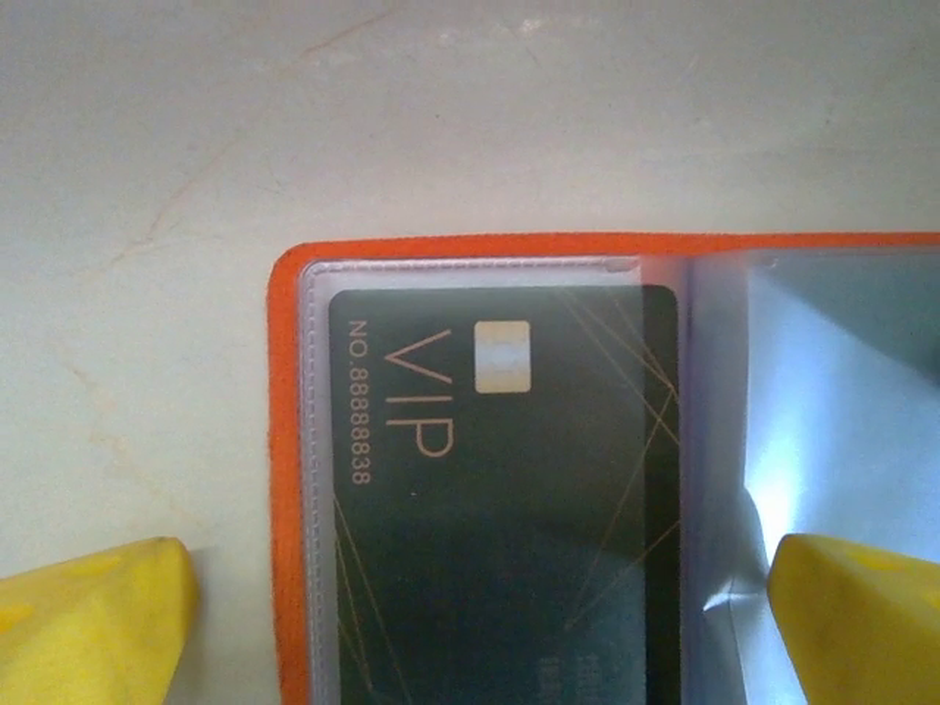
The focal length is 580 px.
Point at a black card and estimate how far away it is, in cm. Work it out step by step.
Location: (507, 417)
Edges: (335, 500), (677, 494)
Apparent size = sqrt((677 - 335)^2 + (500 - 494)^2) = 342 px
Physical size ≈ 5.6 cm
Distance = focal length * physical size / apparent size = 580 * 5.6 / 342 = 9.5 cm
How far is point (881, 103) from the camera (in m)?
0.10
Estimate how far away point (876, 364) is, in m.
0.09
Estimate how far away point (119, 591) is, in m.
0.08
